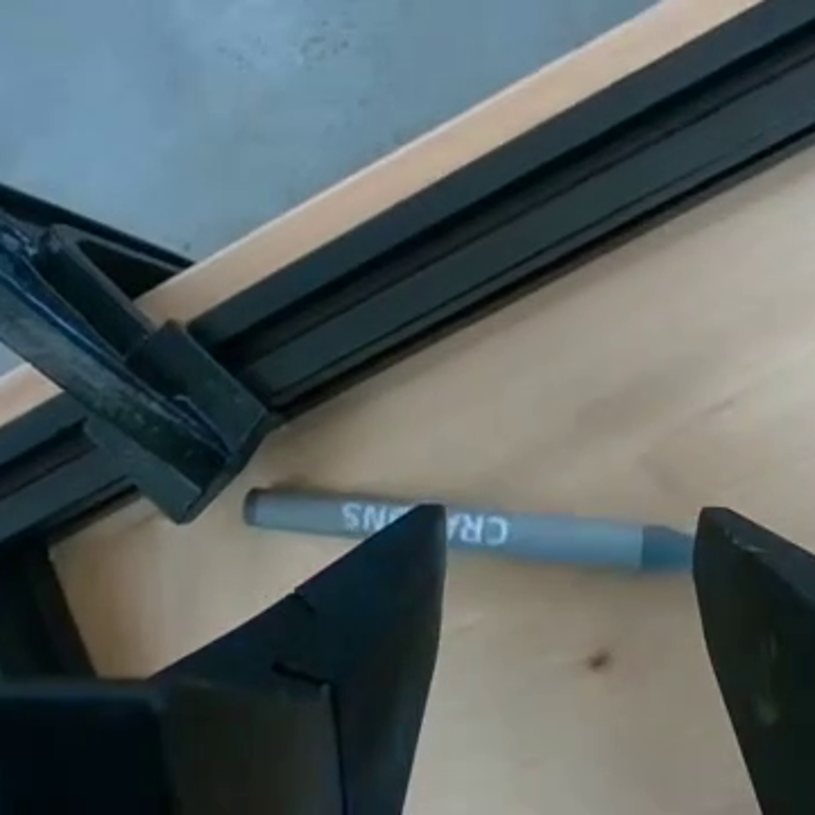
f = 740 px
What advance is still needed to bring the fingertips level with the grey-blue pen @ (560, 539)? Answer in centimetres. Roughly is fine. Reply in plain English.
Along where the gripper points, the separation between its tips and the grey-blue pen @ (560, 539) is 2 centimetres.
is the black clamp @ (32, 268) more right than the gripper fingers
no
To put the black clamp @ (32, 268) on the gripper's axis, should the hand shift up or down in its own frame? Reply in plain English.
For pointing at the black clamp @ (32, 268), the required vertical shift in the gripper frame is up.
